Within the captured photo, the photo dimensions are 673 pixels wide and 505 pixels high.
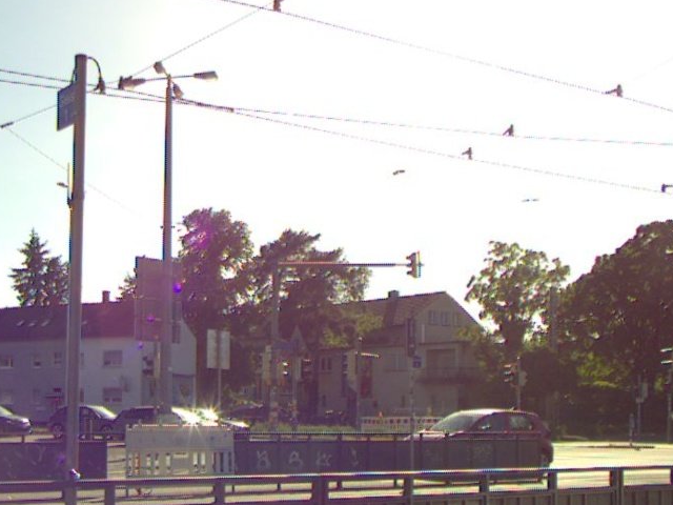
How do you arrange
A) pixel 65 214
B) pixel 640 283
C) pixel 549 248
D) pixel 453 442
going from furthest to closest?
pixel 549 248
pixel 640 283
pixel 453 442
pixel 65 214

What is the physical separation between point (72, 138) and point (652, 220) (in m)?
73.4

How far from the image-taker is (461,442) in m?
21.4

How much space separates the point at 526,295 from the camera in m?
80.2

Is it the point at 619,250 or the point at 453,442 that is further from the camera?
the point at 619,250

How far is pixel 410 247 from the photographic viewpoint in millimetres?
39406

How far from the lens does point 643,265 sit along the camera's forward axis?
74.5m

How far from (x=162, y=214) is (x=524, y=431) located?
16284 millimetres

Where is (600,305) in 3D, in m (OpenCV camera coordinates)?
(17.60, 3.83, 77.55)

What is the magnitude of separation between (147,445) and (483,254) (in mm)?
65342

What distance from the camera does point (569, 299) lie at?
75854mm

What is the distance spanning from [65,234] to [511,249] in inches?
3033

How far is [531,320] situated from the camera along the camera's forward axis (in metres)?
78.1

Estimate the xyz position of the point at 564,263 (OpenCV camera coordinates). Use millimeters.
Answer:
(15560, 1030, 80022)

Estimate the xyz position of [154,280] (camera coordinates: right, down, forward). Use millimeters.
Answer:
(-6155, 826, 35005)

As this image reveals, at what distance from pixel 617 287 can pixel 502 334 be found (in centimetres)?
970

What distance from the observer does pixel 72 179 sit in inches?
202

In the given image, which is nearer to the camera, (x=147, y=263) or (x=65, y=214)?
(x=65, y=214)

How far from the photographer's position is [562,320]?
249 ft

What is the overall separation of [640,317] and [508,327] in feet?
28.1

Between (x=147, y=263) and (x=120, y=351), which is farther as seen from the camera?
(x=120, y=351)

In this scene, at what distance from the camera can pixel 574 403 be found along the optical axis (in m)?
76.8

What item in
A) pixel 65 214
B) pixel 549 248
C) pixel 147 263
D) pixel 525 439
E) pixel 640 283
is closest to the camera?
pixel 65 214
